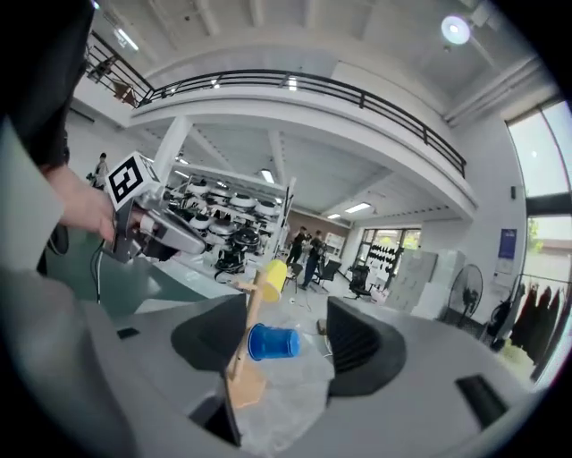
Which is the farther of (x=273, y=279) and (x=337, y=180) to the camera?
(x=337, y=180)

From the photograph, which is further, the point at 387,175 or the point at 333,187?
the point at 333,187

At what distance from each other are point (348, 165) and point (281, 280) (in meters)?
2.64

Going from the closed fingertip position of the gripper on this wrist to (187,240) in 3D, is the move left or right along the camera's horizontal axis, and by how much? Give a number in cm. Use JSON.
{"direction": "left", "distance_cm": 15.6}

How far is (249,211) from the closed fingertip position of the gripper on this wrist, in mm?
1576

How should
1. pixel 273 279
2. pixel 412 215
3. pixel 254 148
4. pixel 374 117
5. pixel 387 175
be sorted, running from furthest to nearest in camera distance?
1. pixel 412 215
2. pixel 254 148
3. pixel 387 175
4. pixel 374 117
5. pixel 273 279

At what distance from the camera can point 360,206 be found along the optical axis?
10.166 ft

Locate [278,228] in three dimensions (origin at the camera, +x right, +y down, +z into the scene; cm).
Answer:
(-11.7, -2.6, 144.4)

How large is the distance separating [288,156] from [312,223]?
10.427 feet

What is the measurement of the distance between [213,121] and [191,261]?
83.13 inches

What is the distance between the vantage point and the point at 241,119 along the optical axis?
1456 millimetres

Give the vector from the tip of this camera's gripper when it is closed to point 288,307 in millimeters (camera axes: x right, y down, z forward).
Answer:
(-12, 1405, 2265)

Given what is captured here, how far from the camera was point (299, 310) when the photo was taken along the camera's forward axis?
235.6 centimetres

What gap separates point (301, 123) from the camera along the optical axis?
133.1 cm

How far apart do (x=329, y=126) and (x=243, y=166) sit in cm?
322.4

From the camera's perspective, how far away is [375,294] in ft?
11.14

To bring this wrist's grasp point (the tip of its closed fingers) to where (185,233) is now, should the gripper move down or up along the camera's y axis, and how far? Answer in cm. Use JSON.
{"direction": "up", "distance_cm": 5.0}

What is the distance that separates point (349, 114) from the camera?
1216 millimetres

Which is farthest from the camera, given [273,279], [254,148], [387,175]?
[254,148]

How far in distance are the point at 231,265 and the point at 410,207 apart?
4.19 m

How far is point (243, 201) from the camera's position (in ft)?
5.01

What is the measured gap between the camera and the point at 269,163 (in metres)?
3.18

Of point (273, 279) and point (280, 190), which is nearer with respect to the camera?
point (273, 279)

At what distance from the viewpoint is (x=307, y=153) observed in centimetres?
232.7

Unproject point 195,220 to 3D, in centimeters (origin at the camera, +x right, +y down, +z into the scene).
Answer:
(-119.8, -13.4, 151.2)

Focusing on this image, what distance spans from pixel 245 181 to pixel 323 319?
8.357ft

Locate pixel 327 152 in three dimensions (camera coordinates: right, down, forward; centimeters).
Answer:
(67.1, -137.6, 211.8)
